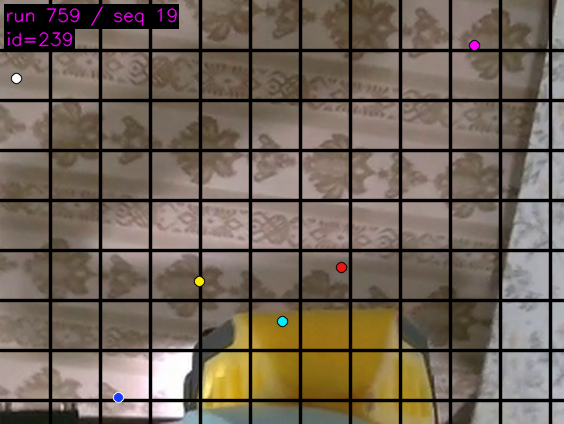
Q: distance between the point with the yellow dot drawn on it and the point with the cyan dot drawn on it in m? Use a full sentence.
From the point with the yellow dot drawn on it to the point with the cyan dot drawn on it it is 0.577 meters.
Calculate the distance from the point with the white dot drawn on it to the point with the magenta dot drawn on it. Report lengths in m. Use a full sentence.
The distance of the point with the white dot drawn on it from the point with the magenta dot drawn on it is about 0.452 meters.
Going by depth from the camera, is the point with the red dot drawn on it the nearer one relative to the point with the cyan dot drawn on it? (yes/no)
no
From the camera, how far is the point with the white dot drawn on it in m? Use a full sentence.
The camera's distance to the point with the white dot drawn on it comes out to 0.658 meters.
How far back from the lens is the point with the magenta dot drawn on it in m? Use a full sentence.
In camera coordinates, the point with the magenta dot drawn on it has a depth of 0.678 meters.
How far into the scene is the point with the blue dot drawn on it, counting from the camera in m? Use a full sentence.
The z-distance from the camera to the point with the blue dot drawn on it is 0.714 meters.
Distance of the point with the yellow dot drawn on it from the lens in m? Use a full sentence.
The z-distance from the camera to the point with the yellow dot drawn on it is 0.700 meters.
